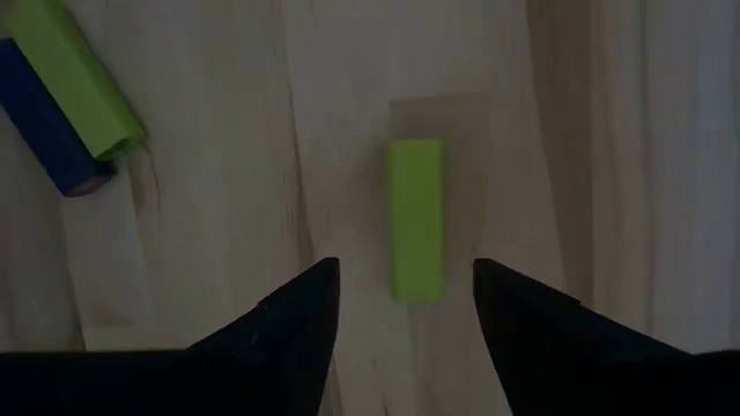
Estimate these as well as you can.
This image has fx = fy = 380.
**Exercise: find the lateral displacement from the fingertips to the lime green block near (39,24).**
168 mm left

**At what distance from the camera does the lime green block near (39,24) appear?**
approximately 176 mm

**As viewed from the wrist camera, by how much is the lime green block near (39,24) above or below the gripper's line?**
76 mm up

